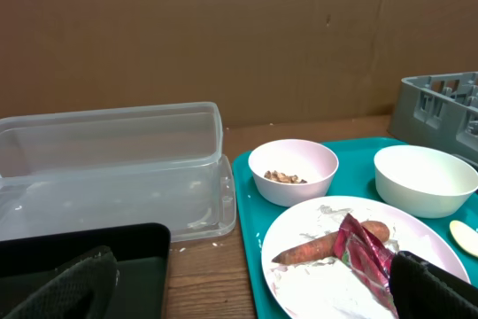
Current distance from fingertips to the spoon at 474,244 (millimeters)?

311 millimeters

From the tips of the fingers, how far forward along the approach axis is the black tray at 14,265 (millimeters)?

140 millimeters

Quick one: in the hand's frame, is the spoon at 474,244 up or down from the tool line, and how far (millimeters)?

down: 136 millimeters

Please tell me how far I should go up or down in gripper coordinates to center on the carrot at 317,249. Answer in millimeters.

down: 136 millimeters

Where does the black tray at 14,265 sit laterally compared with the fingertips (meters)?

left: 0.241 meters

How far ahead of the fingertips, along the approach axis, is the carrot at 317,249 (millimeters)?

150 millimeters

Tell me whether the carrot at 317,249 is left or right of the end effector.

right

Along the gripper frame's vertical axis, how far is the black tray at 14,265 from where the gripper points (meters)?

down: 0.149 meters

